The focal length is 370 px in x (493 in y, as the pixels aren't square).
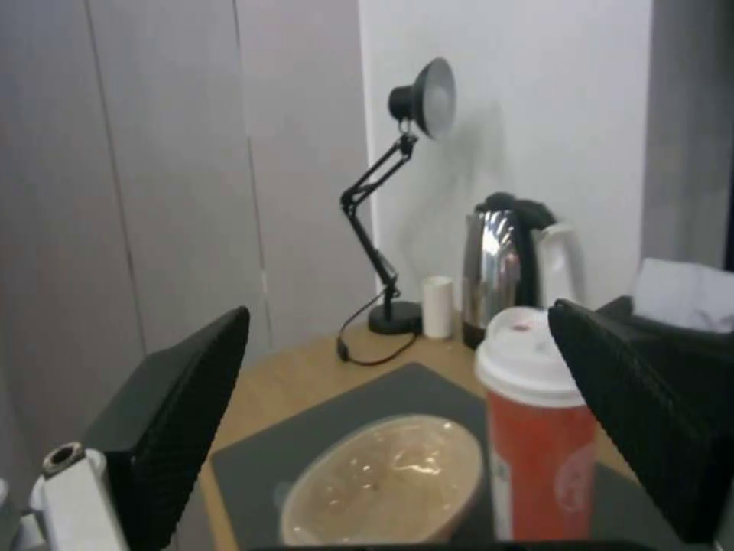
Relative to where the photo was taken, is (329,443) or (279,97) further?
(279,97)

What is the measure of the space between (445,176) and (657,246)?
0.503 metres

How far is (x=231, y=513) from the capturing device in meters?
0.450

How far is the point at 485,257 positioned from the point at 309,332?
0.787 metres

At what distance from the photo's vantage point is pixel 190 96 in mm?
1152

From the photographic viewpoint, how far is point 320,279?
1.356 metres

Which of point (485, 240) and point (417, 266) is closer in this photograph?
point (485, 240)

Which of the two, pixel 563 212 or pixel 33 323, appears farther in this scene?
pixel 33 323

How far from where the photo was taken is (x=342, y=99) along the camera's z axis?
4.190ft

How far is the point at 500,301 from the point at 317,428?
0.406m

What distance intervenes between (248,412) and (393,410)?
0.256 meters

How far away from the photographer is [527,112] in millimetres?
777

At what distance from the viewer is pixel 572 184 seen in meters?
0.719

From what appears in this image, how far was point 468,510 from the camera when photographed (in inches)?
12.95

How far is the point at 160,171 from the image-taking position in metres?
1.149

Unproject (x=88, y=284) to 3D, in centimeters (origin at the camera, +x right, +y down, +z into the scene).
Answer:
(-85.8, 1.5, 112.5)

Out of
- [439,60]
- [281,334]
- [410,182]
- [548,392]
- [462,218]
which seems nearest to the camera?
[548,392]

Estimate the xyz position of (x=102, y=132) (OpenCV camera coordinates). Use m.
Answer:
(-0.789, -0.324, 1.087)

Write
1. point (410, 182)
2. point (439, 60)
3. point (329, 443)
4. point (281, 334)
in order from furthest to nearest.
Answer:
point (281, 334), point (410, 182), point (439, 60), point (329, 443)

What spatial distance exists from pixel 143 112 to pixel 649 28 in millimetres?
1251

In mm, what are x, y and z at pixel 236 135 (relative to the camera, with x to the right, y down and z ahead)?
(-432, -349, 1209)

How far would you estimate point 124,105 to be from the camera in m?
1.097

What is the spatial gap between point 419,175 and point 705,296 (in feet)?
2.349
